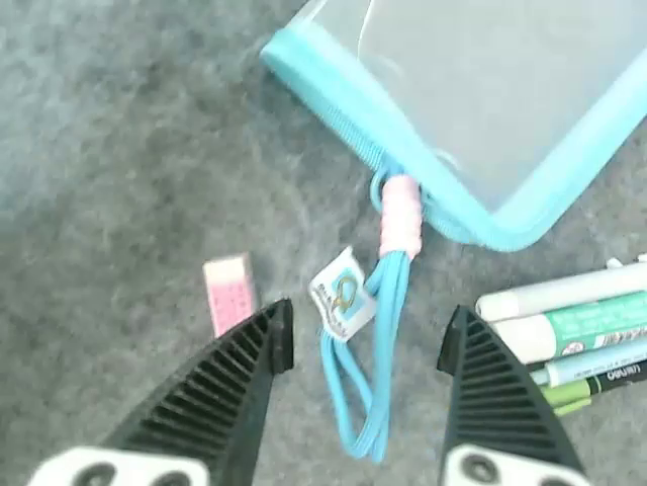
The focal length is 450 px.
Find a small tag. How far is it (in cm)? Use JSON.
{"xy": [343, 296], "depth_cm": 19.3}
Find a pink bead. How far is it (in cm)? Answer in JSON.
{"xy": [401, 212], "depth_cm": 17.5}
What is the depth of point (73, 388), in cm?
19.2
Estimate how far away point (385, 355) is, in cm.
17.9
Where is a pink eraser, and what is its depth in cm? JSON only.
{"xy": [230, 294], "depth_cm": 17.7}
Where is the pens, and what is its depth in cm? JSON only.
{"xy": [571, 324], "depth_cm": 18.8}
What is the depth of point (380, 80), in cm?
18.6
